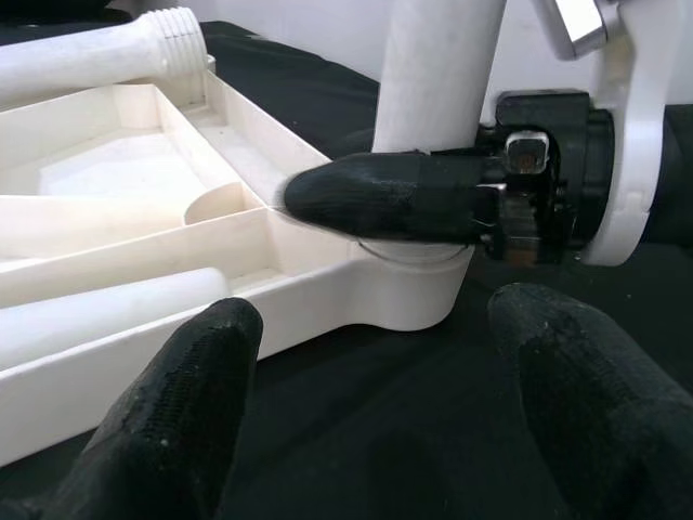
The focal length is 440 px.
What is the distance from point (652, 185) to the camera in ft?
0.406

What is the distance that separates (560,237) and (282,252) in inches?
5.31

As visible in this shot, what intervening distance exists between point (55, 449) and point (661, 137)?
0.743ft

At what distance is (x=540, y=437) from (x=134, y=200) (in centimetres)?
22.3

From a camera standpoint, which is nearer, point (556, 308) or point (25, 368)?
point (556, 308)

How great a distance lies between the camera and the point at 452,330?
222 millimetres

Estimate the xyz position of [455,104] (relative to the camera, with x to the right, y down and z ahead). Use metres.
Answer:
(0.039, -0.055, 0.159)

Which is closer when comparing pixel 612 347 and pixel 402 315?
pixel 612 347

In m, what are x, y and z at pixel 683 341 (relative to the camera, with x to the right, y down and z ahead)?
(0.176, 0.044, 0.226)

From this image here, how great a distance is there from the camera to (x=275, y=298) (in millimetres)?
177

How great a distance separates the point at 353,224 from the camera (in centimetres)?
15.8

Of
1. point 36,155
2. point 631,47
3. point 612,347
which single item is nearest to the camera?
point 612,347

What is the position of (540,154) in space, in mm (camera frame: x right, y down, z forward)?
(59, -31, 133)

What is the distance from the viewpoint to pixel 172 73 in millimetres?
363

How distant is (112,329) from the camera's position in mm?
158

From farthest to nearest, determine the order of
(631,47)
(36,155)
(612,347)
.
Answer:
1. (36,155)
2. (631,47)
3. (612,347)

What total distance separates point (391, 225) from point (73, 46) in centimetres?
31.9

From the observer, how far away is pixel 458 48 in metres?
0.150

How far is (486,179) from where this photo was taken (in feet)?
0.469

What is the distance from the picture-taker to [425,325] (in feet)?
0.722

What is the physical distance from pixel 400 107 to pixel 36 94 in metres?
0.298
